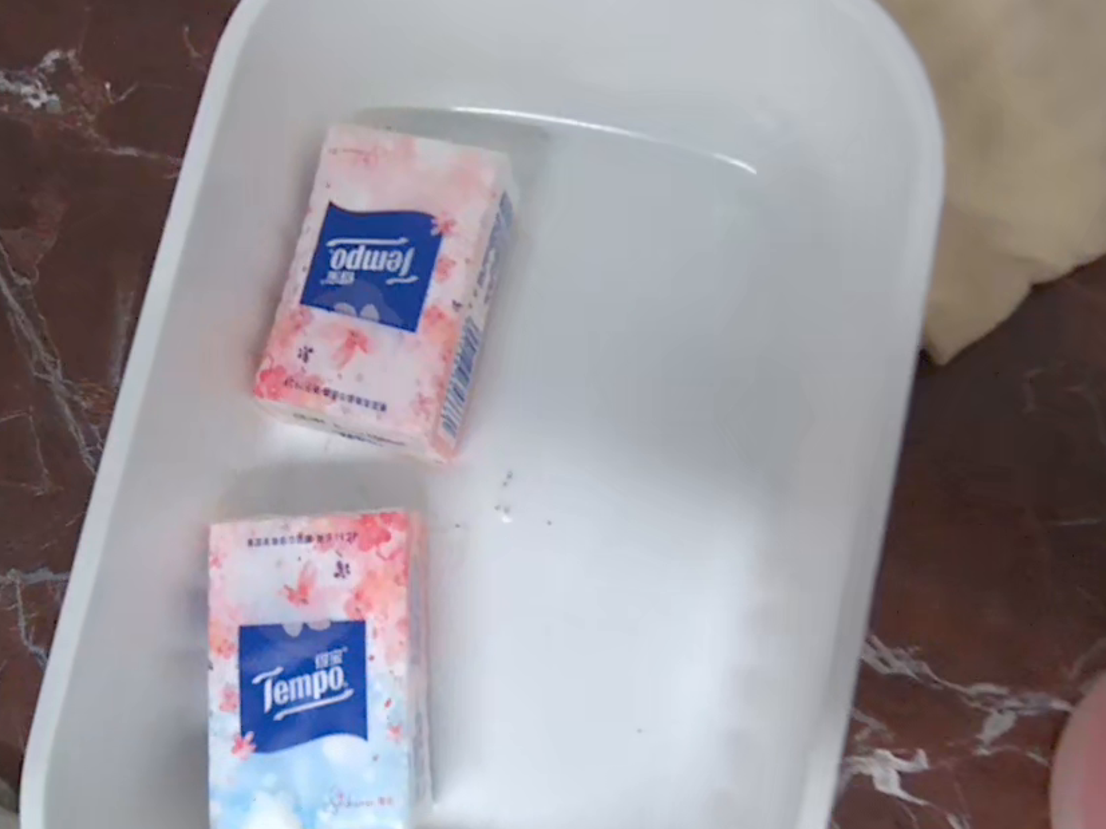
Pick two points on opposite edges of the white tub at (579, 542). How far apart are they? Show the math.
Physical span ≈ 16.4 cm
Endpoints: (112, 429), (865, 612)
Span in the image = √((865 - 112)² + (612 - 429)²) = 775 px
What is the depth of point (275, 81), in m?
0.22
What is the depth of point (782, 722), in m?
0.20
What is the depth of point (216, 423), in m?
0.23
